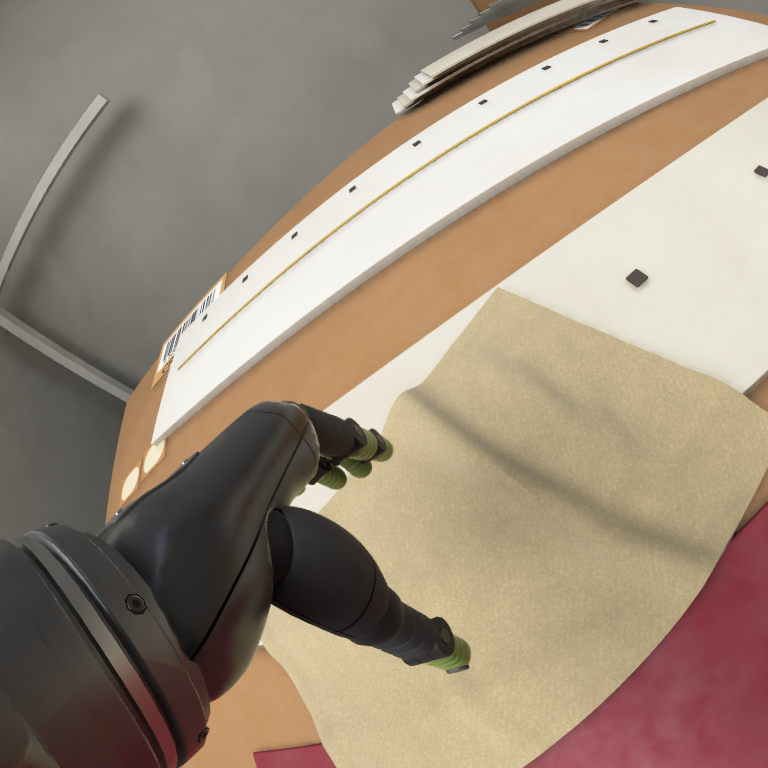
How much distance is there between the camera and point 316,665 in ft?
0.994

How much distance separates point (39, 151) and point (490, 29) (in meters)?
1.864

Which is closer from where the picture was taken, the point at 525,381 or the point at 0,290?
the point at 525,381

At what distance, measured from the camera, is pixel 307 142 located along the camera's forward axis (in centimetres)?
145.0

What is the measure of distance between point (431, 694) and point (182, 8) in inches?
78.38

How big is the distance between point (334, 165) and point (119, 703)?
1.841 meters

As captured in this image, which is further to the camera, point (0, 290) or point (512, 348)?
point (0, 290)

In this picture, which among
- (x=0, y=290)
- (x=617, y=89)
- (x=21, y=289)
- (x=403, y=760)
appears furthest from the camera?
(x=21, y=289)

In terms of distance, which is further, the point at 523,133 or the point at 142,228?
the point at 142,228

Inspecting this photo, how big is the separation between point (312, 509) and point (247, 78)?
164.5cm

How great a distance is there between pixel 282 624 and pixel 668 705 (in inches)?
13.48

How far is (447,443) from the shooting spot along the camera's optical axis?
31.2 cm

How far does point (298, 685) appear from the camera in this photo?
300 mm

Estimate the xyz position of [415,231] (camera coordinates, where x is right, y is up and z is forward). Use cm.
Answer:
(4.4, 21.4, 52.3)

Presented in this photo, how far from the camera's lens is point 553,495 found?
9.57 inches

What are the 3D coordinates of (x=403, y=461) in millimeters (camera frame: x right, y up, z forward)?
(18, -70, 349)

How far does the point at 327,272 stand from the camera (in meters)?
0.620

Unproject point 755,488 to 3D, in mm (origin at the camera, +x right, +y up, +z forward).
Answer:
(244, -69, 170)

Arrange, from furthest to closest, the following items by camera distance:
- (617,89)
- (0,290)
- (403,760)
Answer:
(0,290)
(617,89)
(403,760)

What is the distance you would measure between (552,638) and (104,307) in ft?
6.885

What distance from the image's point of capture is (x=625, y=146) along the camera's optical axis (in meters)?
0.380

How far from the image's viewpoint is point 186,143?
127.3 cm

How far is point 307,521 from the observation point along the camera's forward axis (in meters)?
0.096
